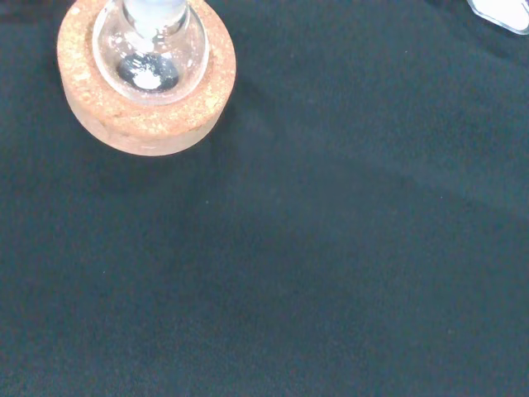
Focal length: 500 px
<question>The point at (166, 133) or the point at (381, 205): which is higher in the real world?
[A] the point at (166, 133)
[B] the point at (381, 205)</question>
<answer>A</answer>
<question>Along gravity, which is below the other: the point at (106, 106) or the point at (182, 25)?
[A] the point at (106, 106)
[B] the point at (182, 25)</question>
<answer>A</answer>
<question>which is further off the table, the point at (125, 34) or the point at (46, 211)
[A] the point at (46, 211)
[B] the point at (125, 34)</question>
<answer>B</answer>
